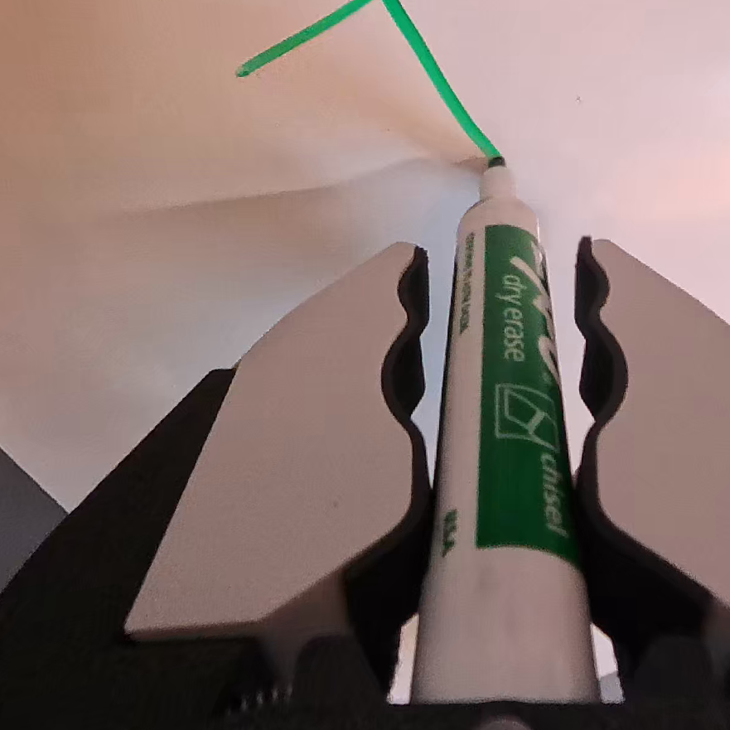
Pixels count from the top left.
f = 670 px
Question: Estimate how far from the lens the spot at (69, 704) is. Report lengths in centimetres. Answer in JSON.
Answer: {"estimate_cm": 6.7}

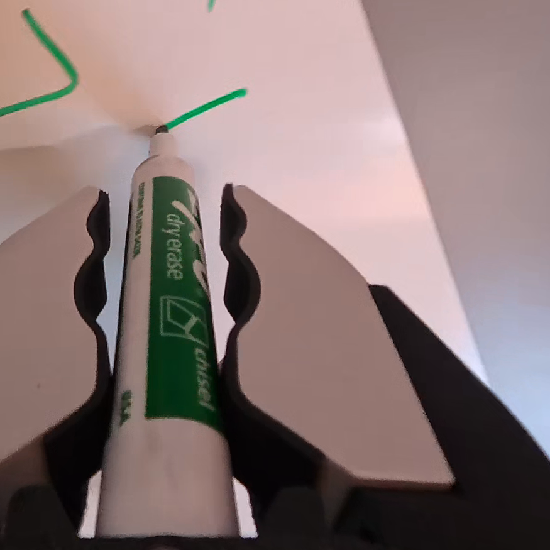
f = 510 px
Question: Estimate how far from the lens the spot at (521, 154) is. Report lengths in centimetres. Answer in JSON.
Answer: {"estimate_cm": 17.8}

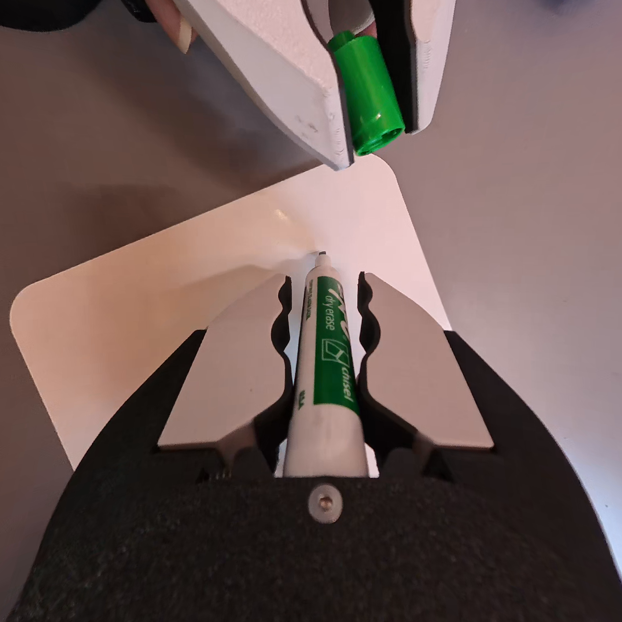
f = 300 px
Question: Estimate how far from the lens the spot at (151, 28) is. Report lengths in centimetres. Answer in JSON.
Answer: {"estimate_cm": 15.9}

